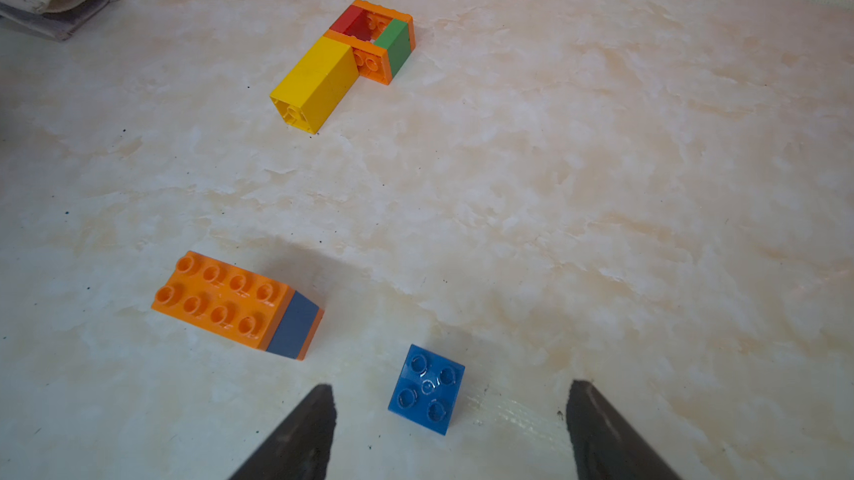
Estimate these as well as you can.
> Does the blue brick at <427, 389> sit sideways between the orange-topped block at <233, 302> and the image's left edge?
No.
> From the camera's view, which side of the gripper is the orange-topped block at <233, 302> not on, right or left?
Right.
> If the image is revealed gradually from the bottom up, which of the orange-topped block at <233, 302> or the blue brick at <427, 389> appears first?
The blue brick.
